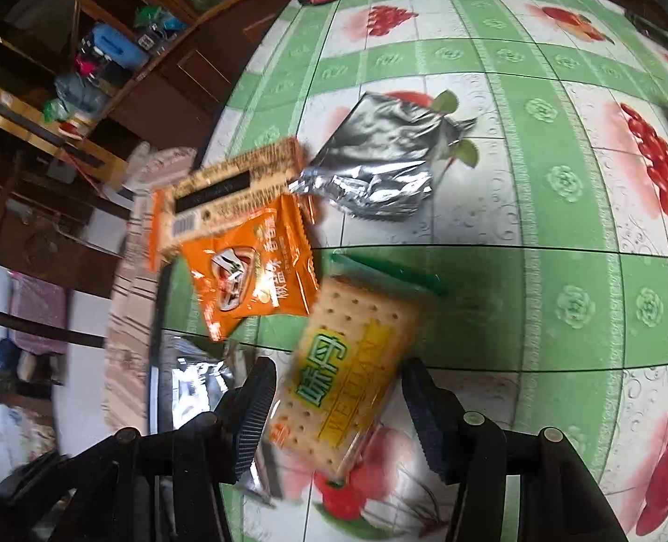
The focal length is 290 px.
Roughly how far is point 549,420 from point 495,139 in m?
0.149

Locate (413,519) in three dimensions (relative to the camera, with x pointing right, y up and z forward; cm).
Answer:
(3.8, -11.9, 9.6)

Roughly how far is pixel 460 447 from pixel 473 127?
0.162 m

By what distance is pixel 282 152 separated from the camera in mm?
163

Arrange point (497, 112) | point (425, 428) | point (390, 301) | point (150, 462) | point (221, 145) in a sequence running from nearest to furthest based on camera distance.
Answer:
1. point (150, 462)
2. point (425, 428)
3. point (390, 301)
4. point (497, 112)
5. point (221, 145)

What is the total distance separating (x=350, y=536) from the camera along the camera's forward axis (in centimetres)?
10.3

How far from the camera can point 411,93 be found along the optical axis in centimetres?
16.5

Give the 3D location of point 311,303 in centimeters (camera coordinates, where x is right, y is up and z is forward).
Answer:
(-1.1, -1.6, 13.9)

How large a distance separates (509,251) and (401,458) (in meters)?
0.109

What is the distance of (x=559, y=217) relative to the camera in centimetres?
11.0

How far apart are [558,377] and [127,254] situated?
80.1 centimetres

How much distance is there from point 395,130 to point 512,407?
143 millimetres

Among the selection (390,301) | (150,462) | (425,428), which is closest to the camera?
(150,462)

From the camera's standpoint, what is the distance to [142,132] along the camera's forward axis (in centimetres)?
107.5

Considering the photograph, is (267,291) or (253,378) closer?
(253,378)

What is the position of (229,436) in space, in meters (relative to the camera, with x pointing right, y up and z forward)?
(-0.029, -0.045, 0.066)

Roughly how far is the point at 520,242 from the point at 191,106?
133.4 centimetres

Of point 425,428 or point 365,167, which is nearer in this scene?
point 425,428

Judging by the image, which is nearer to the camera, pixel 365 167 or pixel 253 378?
pixel 253 378

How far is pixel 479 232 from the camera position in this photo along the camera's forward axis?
0.411 feet

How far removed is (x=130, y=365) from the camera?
49.7cm

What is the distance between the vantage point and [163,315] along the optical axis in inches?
6.96

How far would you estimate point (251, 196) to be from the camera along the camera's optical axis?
15.8cm
